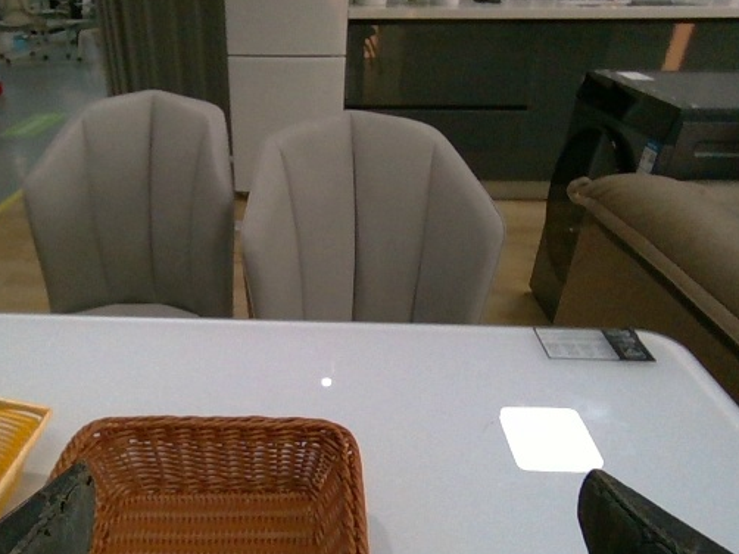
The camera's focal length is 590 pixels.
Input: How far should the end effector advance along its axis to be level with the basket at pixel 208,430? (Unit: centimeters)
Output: 34.1 centimeters
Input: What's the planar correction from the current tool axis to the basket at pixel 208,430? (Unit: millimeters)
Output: Left 81 millimeters; down 251 millimeters
